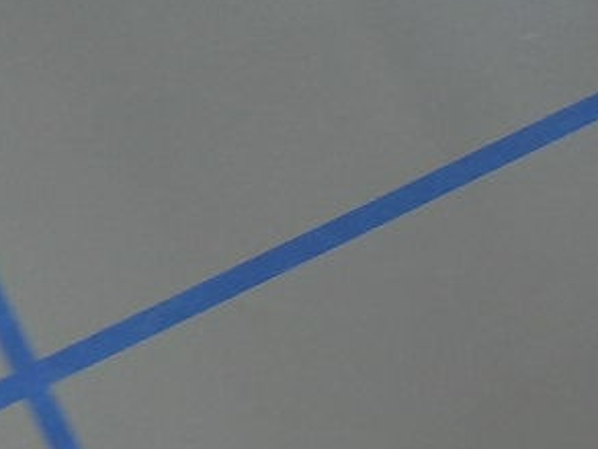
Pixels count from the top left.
Depth reading at the point at (99, 238)? Tell me briefly.
Answer:
The distance from the camera to the point at (99, 238) is 0.363 m.
Find the depth of the point at (426, 138). Tell me briefly.
Answer:
Seen from the camera, the point at (426, 138) lies at a depth of 0.371 m.
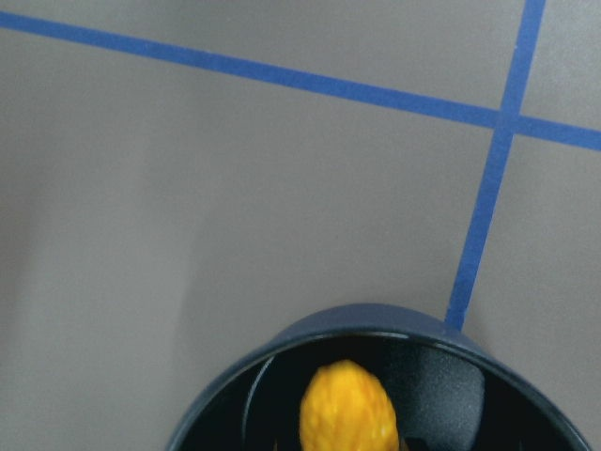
Depth reading at the point at (370, 61)? Tell me briefly.
Answer:
The distance from the camera to the point at (370, 61) is 0.240 m.
Find the depth of the point at (326, 237). Tell me briefly.
Answer:
Seen from the camera, the point at (326, 237) lies at a depth of 0.243 m.
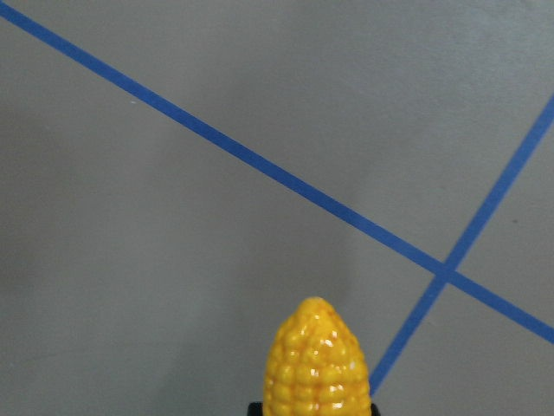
Depth reading at the point at (242, 379)? Tell me briefly.
Answer:
The distance from the camera to the point at (242, 379) is 0.315 m.
Find the depth of the point at (486, 112). Tell me briefly.
Answer:
Seen from the camera, the point at (486, 112) lies at a depth of 0.277 m.
